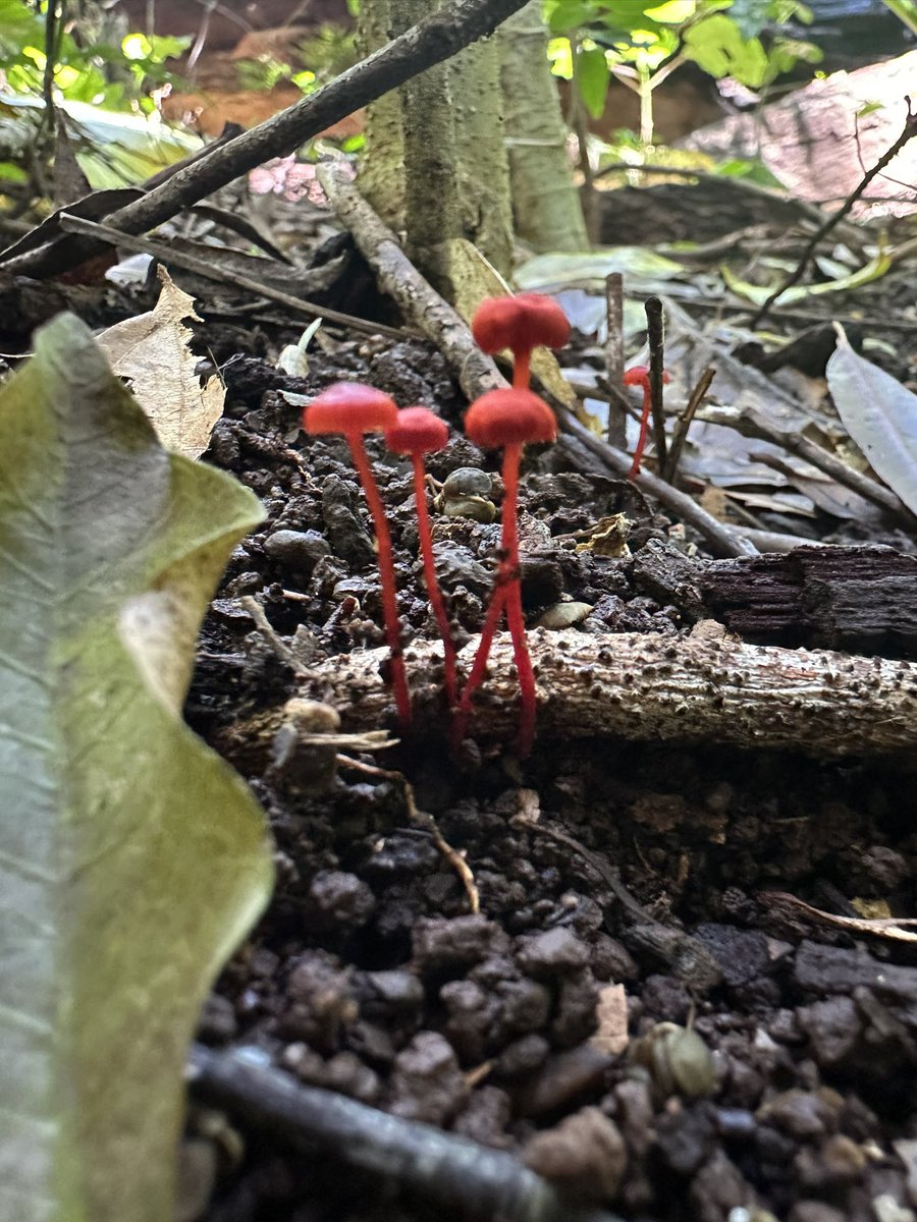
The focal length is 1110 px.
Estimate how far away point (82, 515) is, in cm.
11.4
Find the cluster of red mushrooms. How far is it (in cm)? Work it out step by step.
Location: (487, 433)
Edge pixels: (453, 737), (487, 300)
Span in pixels = √((487 - 453)² + (737 - 300)²) = 438 px
Real span ≈ 4.8 cm
Distance from the camera = focal length · real span / span in pixels = 1110 · 4.8 / 438 = 12.2 cm
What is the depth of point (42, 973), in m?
0.090
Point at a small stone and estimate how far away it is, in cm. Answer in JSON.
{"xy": [581, 1154], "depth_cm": 9.3}
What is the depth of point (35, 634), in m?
0.106
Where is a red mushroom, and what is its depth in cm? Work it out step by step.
Location: (507, 433)
Edge pixels: (507, 389), (519, 747)
Span in pixels = √((519 - 507)² + (747 - 389)²) = 358 px
Real span ≈ 3.9 cm
Distance from the camera = focal length · real span / span in pixels = 1110 · 3.9 / 358 = 12.1 cm
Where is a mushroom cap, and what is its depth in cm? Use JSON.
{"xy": [508, 420], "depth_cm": 11.7}
